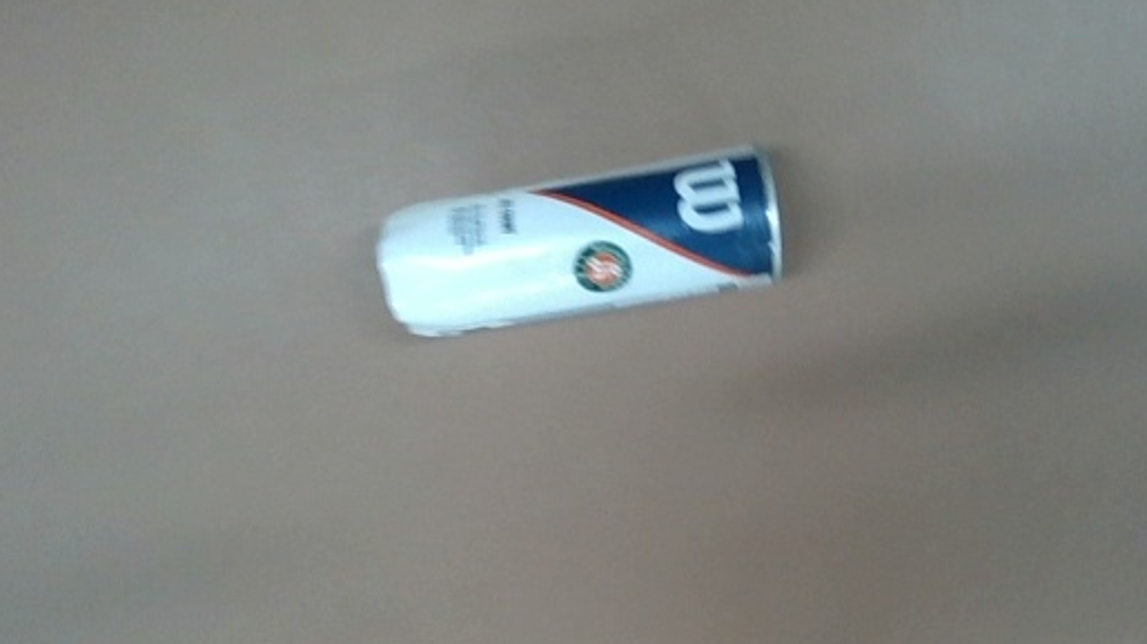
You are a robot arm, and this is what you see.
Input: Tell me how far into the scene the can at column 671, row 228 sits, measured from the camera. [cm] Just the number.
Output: 44.1
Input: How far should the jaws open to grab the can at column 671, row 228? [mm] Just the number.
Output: 68
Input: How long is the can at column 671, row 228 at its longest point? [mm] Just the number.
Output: 209
